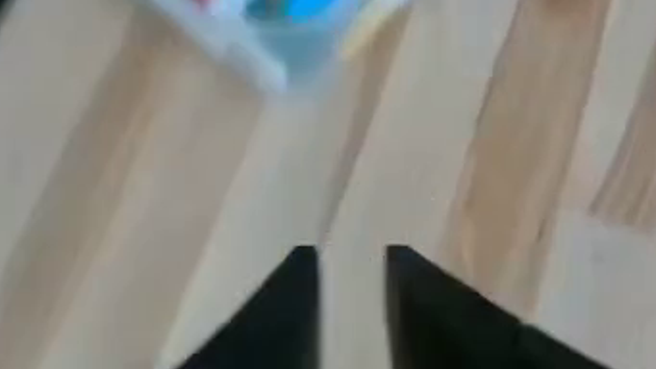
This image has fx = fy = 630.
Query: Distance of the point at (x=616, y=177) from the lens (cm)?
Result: 27.0
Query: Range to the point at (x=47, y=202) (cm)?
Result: 26.7
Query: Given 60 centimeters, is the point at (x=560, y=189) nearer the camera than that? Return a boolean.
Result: True
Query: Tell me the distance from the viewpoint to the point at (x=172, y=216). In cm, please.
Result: 26.5
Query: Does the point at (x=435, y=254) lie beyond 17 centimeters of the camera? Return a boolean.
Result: True
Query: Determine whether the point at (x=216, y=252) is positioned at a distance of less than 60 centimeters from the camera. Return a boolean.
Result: True
